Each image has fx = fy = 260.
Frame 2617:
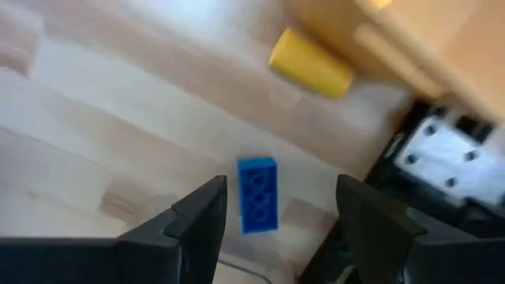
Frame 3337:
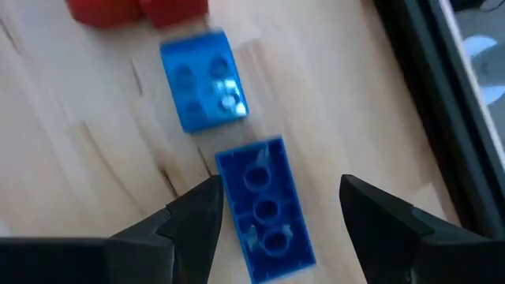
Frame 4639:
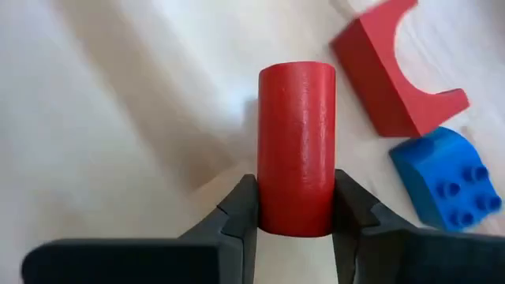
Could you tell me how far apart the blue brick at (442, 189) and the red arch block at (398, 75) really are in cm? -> Looks like 6 cm.
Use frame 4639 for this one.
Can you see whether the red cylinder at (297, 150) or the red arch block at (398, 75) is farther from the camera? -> The red arch block is deeper.
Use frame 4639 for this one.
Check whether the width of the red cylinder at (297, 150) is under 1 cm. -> Nope.
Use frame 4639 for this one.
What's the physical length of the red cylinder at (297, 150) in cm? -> It's about 6 cm long.
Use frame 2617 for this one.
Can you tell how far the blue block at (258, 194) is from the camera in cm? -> About 22 cm from the camera.
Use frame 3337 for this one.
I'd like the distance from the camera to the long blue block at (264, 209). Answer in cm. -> About 12 cm from the camera.
